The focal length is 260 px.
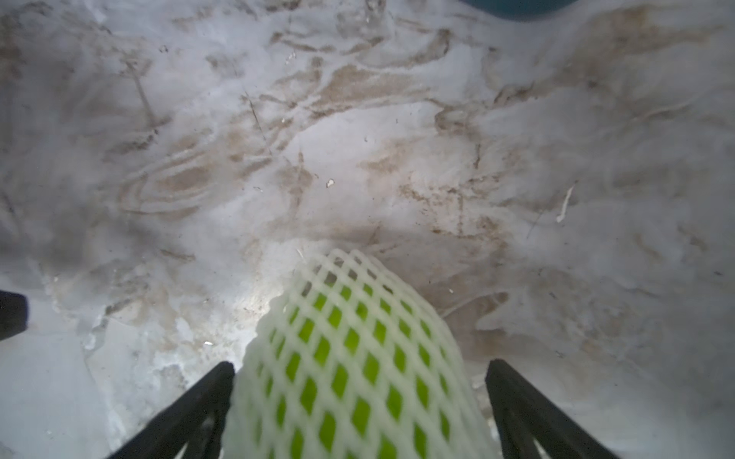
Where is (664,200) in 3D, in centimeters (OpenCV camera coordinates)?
(13.7, -1.1, 11.6)

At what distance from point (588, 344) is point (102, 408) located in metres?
0.25

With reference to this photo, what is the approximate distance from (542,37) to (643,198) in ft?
0.27

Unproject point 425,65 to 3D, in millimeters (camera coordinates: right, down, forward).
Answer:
(29, -71, 120)

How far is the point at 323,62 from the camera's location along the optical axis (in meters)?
0.12

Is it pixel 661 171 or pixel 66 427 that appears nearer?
pixel 661 171

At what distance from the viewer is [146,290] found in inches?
5.24

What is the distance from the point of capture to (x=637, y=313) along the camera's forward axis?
0.12m

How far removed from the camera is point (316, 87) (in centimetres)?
12.3

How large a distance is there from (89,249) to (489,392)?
199 millimetres

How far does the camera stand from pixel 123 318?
13.5 cm

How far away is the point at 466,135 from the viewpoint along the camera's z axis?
0.12 metres

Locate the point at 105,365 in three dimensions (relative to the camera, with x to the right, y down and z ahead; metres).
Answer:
(-0.137, 0.069, 0.137)

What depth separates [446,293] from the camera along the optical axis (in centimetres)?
12.4

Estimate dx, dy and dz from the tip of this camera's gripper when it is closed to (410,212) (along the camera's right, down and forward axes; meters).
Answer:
(0.023, -0.058, 0.028)

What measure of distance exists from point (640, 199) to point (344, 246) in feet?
0.45

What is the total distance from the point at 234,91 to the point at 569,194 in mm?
165

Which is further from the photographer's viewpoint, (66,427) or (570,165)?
(66,427)

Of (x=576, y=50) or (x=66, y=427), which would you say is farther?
(x=66, y=427)

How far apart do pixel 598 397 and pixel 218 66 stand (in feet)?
0.77

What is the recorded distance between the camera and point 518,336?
12.3 centimetres

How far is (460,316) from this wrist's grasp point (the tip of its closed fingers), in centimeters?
5.6

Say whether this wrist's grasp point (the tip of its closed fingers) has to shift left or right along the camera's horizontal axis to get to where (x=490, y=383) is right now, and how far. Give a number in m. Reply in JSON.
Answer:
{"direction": "right", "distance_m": 0.047}

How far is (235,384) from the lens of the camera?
90mm

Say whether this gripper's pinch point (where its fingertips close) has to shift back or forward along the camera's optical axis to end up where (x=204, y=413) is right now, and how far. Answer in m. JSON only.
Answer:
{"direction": "back", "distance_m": 0.018}
